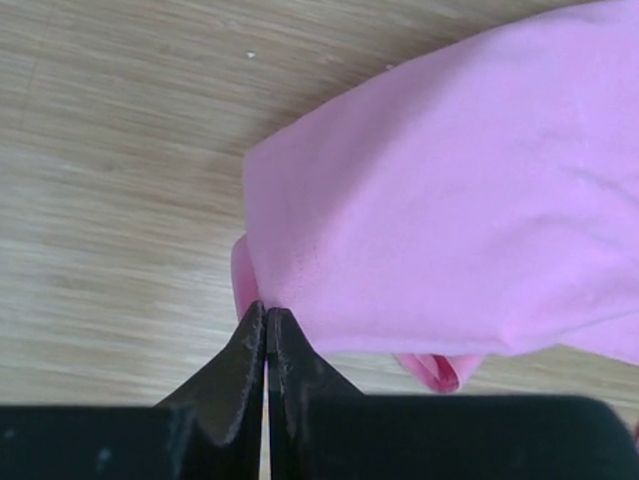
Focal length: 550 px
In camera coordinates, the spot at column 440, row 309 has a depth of 339 millimetres.
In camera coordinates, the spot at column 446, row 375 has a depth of 346 millimetres.
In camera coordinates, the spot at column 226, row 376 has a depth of 90 millimetres.
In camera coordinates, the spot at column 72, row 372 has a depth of 302 millimetres.
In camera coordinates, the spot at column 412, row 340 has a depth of 337 millimetres.
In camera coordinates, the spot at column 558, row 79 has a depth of 342 millimetres.
